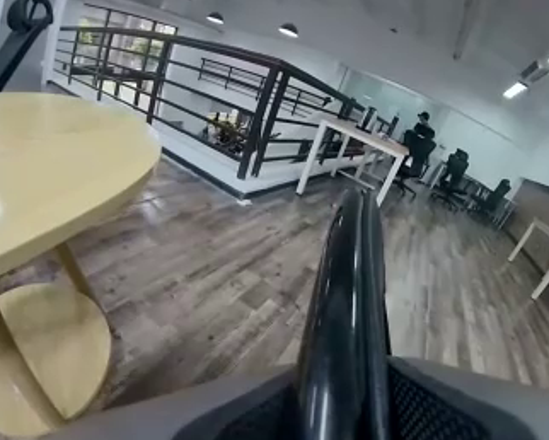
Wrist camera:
(1) What's the range from the camera to point (544, 379)?
A: 131cm B: 58cm C: 87cm
Solution: C
(2) What's the as-the-crow-flies distance from point (406, 173) to point (544, 379)?
A: 212cm B: 335cm
Solution: B
(3) Find the distance between point (435, 357) and the camera.
A: 167cm B: 100cm
Solution: B
(4) Does point (406, 173) appear closer to the camera than point (282, 65) in this picture?
A: No B: Yes
Solution: A
(5) From the camera, how far is point (519, 254)?
A: 118cm B: 531cm C: 195cm D: 322cm
Solution: D
(6) How far does the camera sit from point (183, 372)?
A: 76cm B: 158cm C: 227cm D: 110cm
Solution: A
(7) Distance of point (121, 224) from the lens?
A: 133cm B: 84cm
Solution: A
(8) If you measured straight from point (183, 372) to point (121, 224) with a ruler, what would you get?
A: 88cm B: 43cm
Solution: A
